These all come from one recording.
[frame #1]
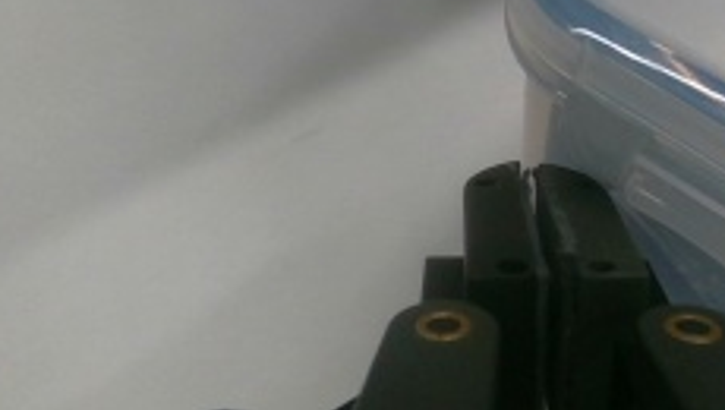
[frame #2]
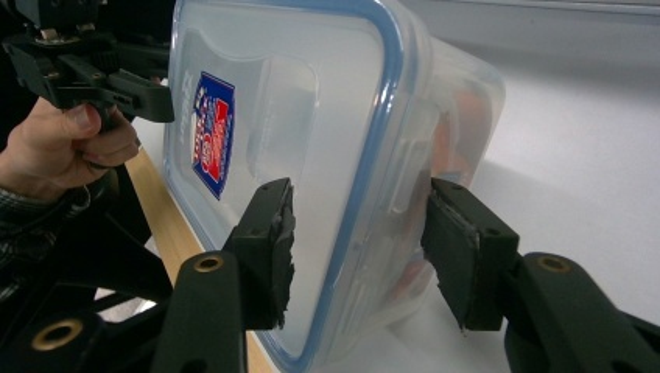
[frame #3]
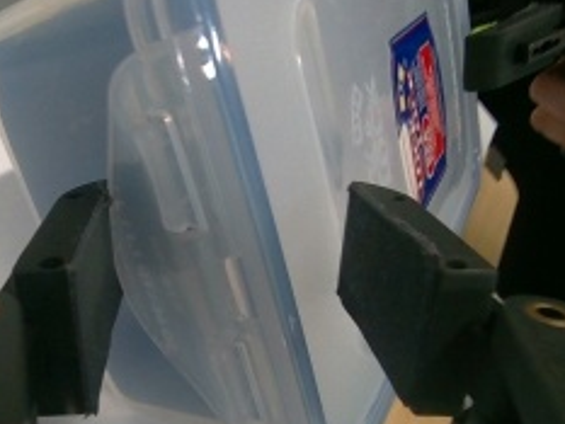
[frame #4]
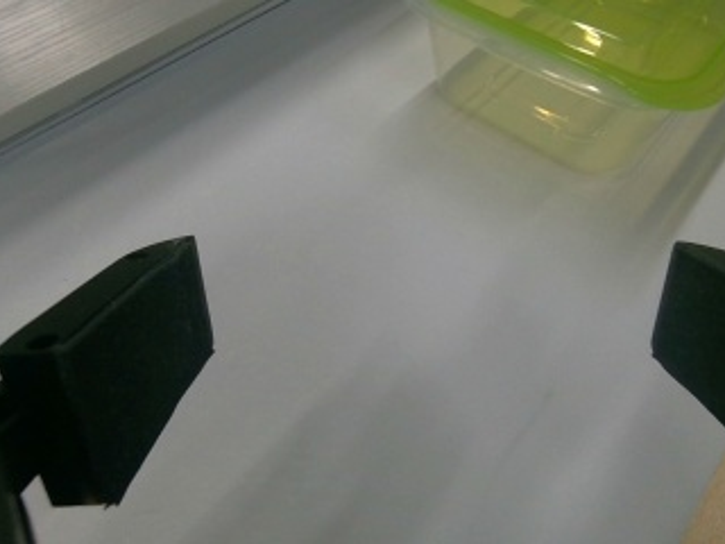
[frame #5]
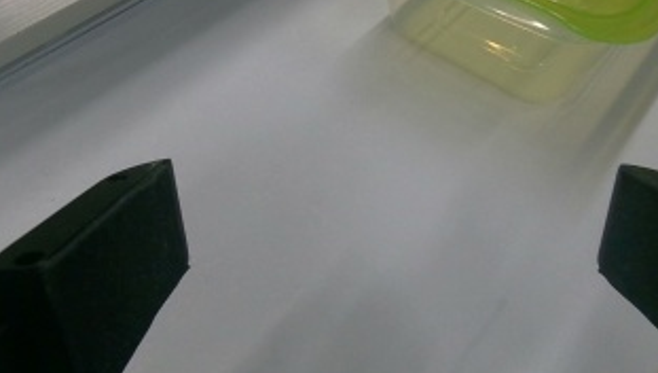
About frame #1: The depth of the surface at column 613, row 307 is 3.0 inches.
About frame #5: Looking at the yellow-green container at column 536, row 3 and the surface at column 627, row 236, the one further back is the yellow-green container at column 536, row 3.
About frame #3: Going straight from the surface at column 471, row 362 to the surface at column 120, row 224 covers 2.8 inches.
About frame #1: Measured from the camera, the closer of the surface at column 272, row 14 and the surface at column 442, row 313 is the surface at column 442, row 313.
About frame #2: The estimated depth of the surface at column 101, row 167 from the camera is 11.5 inches.
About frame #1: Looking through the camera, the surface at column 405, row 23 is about 6.4 inches away.
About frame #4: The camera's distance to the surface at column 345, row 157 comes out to 7.5 inches.
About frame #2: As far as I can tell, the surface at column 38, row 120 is 9.4 inches from the camera.
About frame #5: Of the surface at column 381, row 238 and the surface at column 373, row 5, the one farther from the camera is the surface at column 373, row 5.
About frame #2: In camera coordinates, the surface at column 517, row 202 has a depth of 5.9 inches.
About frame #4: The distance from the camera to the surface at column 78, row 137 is 8.0 inches.
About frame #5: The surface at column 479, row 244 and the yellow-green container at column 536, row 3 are 3.1 inches apart.
